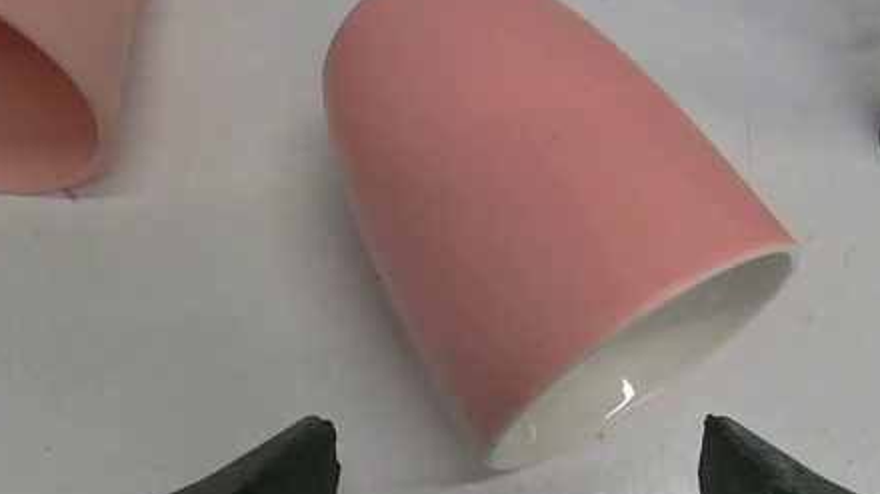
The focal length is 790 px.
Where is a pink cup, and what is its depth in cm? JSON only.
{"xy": [571, 247], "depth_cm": 14.0}
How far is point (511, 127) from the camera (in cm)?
15.2
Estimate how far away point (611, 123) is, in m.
0.152
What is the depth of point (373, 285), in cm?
22.0
